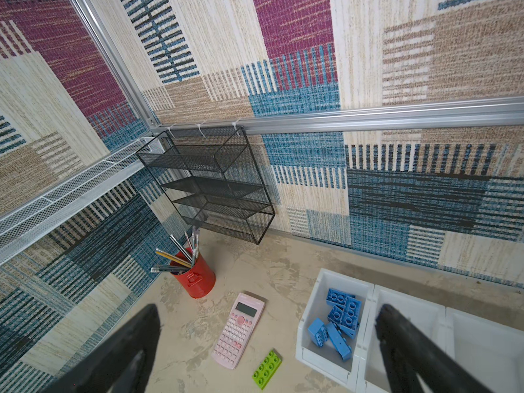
1. With y measured upward from the image's bottom edge, is the y of the green lego at (269,366) less than the y of the calculator?
Yes.
2. In standard image coordinates, where y grows downward, which of the calculator or the green lego at (269,366) has the larger y value?
The green lego.
